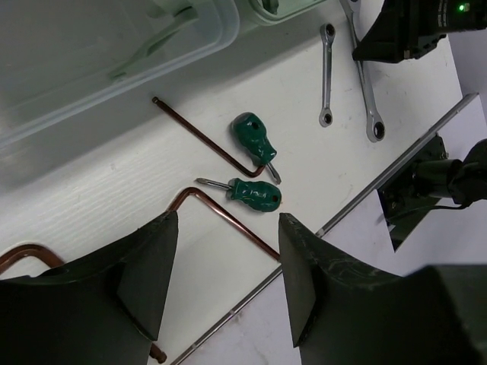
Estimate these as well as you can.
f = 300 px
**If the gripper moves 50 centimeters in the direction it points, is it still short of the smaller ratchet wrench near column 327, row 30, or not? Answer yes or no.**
no

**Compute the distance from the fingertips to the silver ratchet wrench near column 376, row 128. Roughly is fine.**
40 centimeters

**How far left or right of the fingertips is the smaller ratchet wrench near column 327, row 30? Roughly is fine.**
13 centimeters to the right

